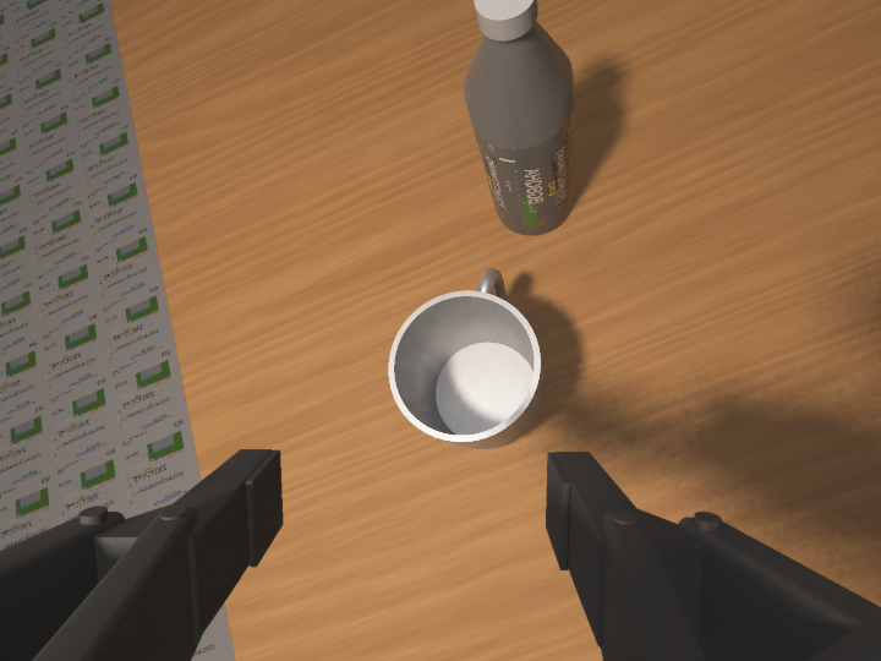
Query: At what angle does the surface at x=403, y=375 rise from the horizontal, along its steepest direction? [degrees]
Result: roughly 89 degrees
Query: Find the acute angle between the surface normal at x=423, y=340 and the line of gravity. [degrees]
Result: roughly 88 degrees
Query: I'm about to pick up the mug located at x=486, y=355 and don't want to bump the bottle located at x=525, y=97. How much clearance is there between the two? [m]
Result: roughly 0.056 metres
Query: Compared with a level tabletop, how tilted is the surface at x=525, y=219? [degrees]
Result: roughly 90 degrees
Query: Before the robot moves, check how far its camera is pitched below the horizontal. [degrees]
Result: roughly 69 degrees
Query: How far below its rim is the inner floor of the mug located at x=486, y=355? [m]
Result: roughly 0.091 metres
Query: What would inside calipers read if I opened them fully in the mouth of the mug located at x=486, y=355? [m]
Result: roughly 0.084 metres
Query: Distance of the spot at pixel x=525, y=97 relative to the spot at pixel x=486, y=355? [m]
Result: roughly 0.187 metres
